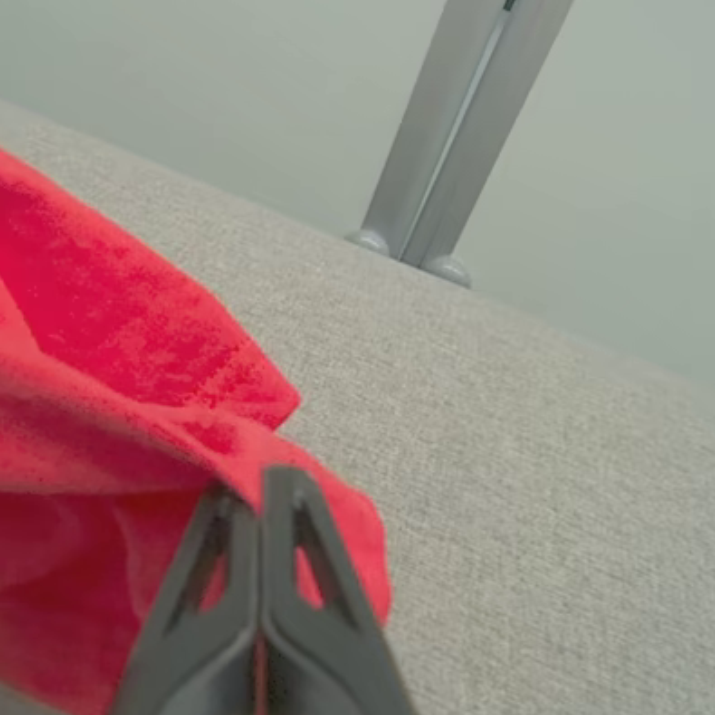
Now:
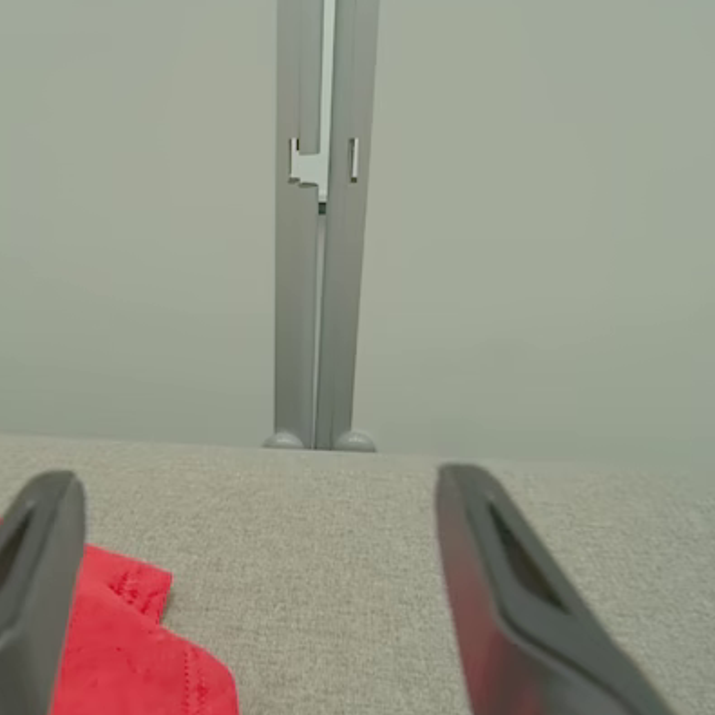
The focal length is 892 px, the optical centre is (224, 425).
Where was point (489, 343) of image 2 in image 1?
[657, 206]
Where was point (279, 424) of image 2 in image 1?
[371, 217]
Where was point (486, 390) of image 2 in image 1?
[626, 260]
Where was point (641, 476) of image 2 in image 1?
out of view
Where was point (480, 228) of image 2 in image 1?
out of view
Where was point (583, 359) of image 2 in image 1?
out of view
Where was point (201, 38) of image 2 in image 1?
out of view
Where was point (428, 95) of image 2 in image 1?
out of view
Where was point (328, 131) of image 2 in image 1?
out of view
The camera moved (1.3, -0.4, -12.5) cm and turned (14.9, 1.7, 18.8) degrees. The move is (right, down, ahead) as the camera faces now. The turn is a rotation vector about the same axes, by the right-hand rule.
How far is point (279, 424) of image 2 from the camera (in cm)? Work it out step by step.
In image 1: (371, 217)
Lens distortion: small
With the camera's turn undone = (371, 217) rotated by (-14.9, -1.7, -18.8) degrees = (305, 418)
Shift in x = 305 - 279 = 26 px
Pixels from centre = 305 - 224 = 81 px
Depth = (focal length * move right - pixels from centre * move ahead) / shift = (892 * 1.3 - 81 * (-12.5)) / 26 = (1159.6 - (-1012.5)) / 26 = 2172.1 / 26 = 83.5 cm
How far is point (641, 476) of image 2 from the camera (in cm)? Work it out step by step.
In image 1: out of view, so can't triangulate
Estimated depth ≈ 49.2 cm
